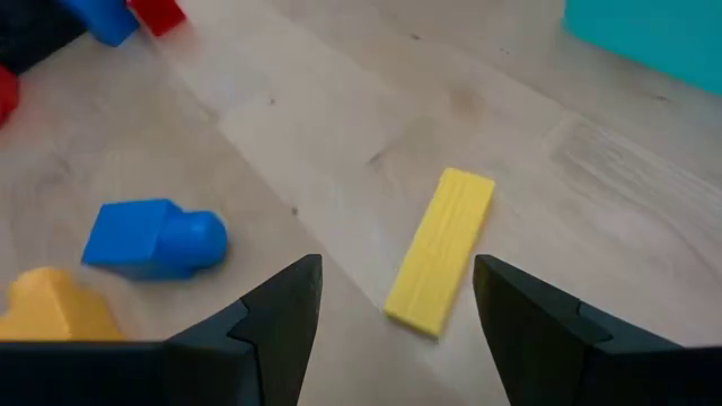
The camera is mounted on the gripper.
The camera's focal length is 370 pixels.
Which of the yellow bar seen at (441,250) or the blue rounded block seen at (157,236) does not have the other one to its left, from the camera's view? Answer in JSON. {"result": "the blue rounded block"}
Explaining to a person looking back at the camera: is the yellow bar seen at (441,250) on their right or left relative to the blue rounded block seen at (157,236)? Answer in JSON. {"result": "left"}
